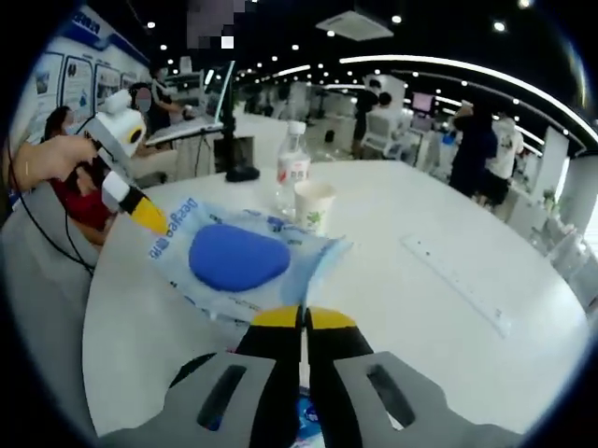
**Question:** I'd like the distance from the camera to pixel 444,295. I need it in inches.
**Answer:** Roughly 9.2 inches.

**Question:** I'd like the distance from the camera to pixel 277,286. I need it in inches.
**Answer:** Roughly 6.0 inches.

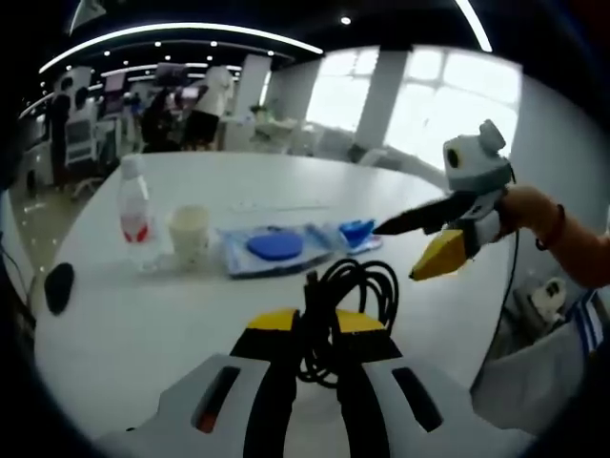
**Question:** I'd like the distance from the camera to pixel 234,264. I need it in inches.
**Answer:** Roughly 11.5 inches.

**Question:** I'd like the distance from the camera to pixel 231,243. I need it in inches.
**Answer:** Roughly 12.8 inches.

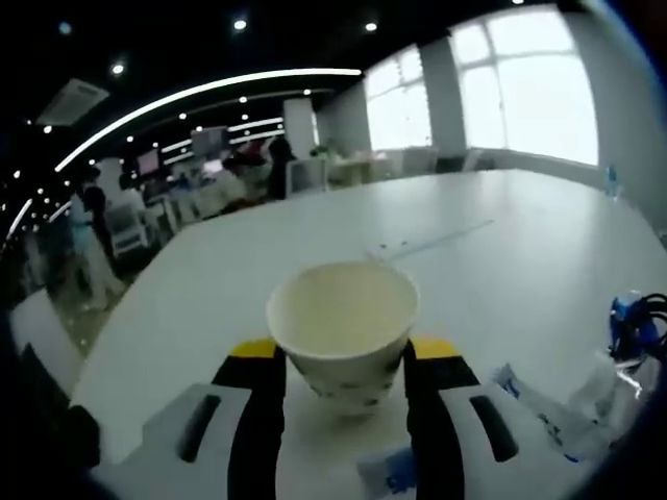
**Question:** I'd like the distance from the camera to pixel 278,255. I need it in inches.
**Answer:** Roughly 13.6 inches.

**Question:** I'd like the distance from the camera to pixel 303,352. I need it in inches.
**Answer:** Roughly 2.8 inches.

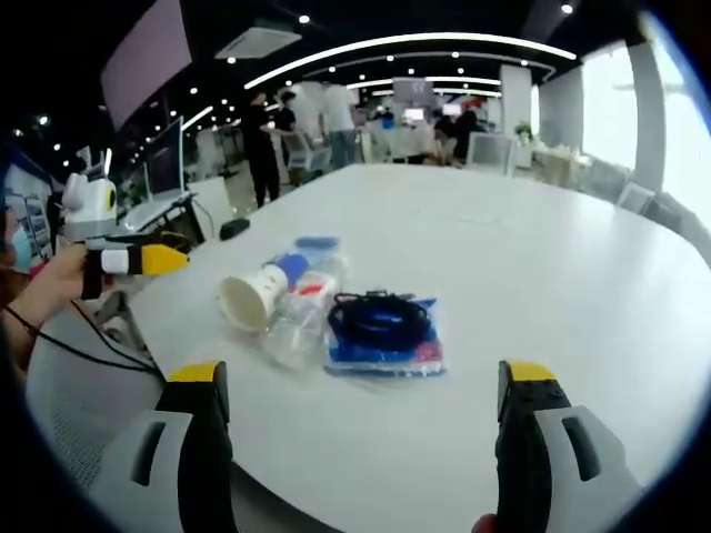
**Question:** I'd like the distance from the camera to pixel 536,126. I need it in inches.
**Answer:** Roughly 131.8 inches.

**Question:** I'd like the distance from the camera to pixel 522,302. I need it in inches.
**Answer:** Roughly 10.7 inches.

